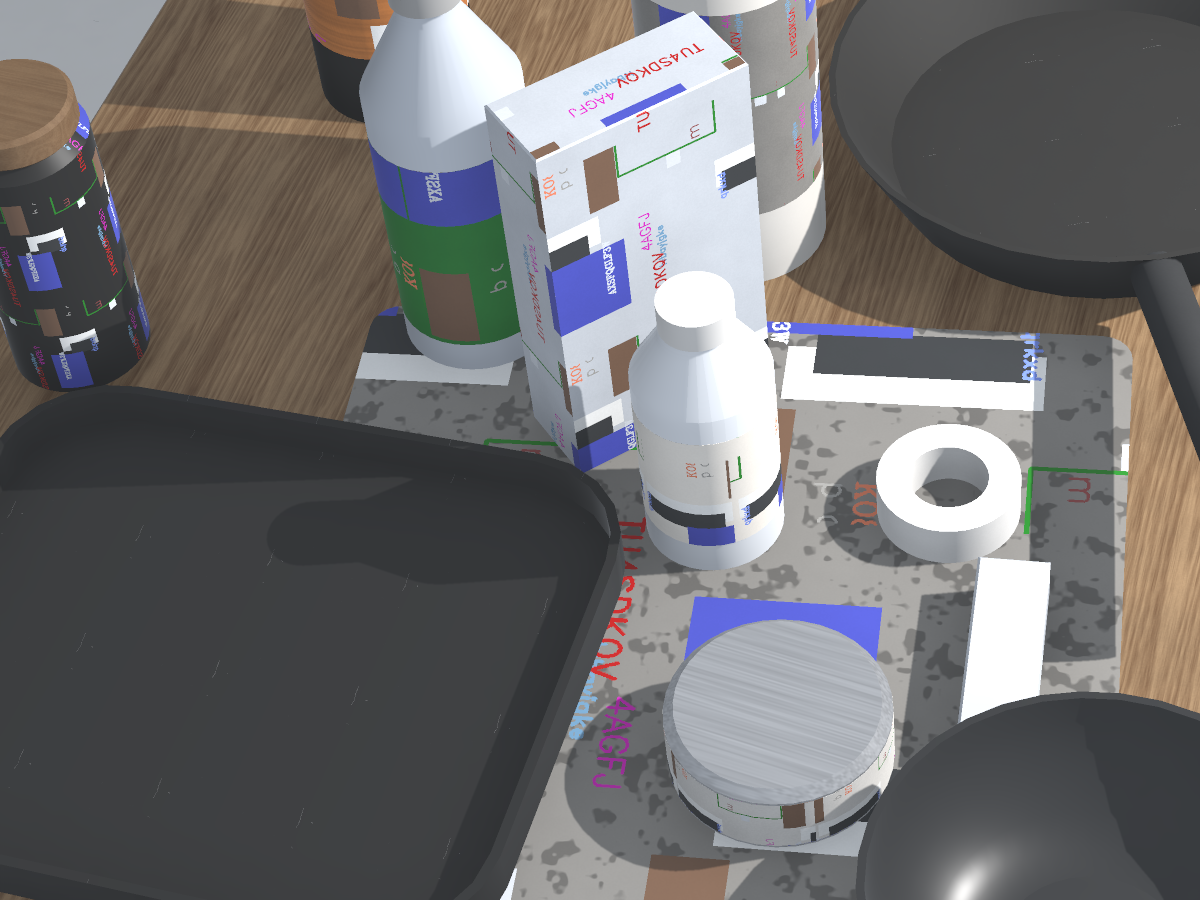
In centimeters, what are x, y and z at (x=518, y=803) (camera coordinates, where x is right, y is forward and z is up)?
(-3.0, 104.7, -13.0)

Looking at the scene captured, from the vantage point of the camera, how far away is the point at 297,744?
1.097 metres

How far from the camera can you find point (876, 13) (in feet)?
4.281

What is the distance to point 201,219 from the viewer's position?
1.310 metres

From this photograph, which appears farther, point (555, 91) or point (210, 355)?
point (210, 355)

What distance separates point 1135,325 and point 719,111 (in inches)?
9.13

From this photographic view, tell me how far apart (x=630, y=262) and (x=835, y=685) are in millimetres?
188

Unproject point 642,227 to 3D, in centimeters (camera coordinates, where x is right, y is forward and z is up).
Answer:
(1.6, 110.6, 8.6)

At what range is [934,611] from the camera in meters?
1.115

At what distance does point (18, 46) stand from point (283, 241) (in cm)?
135.9

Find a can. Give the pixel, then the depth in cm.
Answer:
[779, 733], 103.9 cm

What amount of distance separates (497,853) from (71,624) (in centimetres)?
22.3

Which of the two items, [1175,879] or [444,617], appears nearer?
[1175,879]

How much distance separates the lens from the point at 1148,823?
1.026m

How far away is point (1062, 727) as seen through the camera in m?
1.027

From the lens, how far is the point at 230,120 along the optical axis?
53.36 inches

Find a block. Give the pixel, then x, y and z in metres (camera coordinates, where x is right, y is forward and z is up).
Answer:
[1005, 634], at (0.153, 1.077, -0.070)

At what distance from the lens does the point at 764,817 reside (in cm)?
103.0

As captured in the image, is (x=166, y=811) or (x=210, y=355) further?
(x=210, y=355)
